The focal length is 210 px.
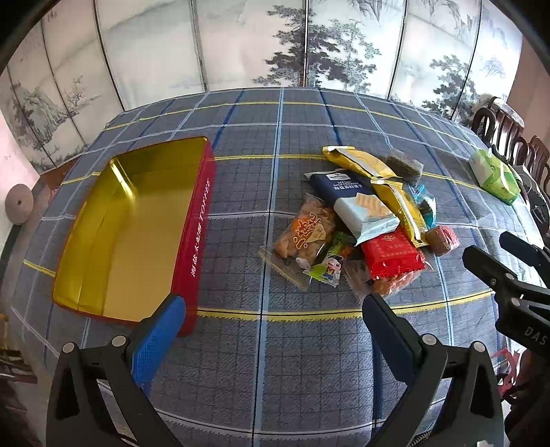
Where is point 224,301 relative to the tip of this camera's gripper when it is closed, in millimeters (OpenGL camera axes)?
(-45, -27, -53)

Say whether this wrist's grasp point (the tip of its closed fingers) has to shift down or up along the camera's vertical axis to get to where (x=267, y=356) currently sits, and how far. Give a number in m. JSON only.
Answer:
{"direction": "down", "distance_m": 0.068}

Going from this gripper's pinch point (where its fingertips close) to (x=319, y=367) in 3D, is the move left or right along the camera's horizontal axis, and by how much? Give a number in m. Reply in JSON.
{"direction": "right", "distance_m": 0.038}

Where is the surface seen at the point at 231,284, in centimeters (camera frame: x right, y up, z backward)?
(-4.0, -4.7, -19.3)

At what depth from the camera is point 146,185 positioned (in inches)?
10.63

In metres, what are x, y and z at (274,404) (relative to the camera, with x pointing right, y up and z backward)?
(0.000, -0.138, -0.131)

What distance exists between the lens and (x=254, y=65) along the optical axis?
750 mm

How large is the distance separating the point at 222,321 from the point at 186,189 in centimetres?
17.9

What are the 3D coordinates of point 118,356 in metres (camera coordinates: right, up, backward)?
(-0.055, -0.043, -0.050)

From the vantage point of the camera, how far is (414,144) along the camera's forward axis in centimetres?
33.4

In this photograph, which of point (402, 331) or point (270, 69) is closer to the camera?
point (402, 331)

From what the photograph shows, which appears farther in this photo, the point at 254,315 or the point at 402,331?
the point at 254,315

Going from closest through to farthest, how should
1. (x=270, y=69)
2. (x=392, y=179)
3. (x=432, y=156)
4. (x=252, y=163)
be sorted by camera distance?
(x=392, y=179) → (x=252, y=163) → (x=432, y=156) → (x=270, y=69)

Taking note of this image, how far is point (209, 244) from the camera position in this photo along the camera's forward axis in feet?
0.712

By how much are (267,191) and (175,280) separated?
0.516 ft

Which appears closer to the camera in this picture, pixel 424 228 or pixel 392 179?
pixel 424 228

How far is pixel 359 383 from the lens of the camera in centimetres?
13.5

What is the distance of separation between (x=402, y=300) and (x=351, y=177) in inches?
6.05

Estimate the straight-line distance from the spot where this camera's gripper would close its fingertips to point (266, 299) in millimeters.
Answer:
60

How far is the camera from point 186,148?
0.846 ft

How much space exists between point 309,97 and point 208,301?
0.491m

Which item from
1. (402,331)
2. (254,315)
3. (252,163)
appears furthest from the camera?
(252,163)

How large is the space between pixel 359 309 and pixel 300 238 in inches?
3.38

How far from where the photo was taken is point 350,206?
0.194 meters

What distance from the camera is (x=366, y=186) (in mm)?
228

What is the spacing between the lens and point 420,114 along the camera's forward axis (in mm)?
441

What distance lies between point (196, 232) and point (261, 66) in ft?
3.121
